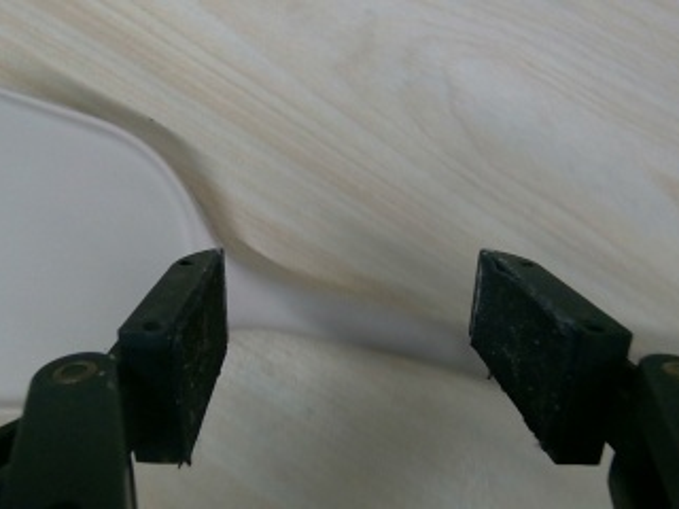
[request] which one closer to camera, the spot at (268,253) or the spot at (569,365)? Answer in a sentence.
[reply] Of the spot at (268,253) and the spot at (569,365), nearest the camera position is the spot at (569,365).
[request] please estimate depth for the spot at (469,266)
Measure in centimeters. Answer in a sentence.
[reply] The distance between the lens and the spot at (469,266) is 14.6 cm.
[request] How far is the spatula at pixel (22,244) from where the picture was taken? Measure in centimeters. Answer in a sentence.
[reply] The camera is separated from the spatula at pixel (22,244) by 15.9 cm.
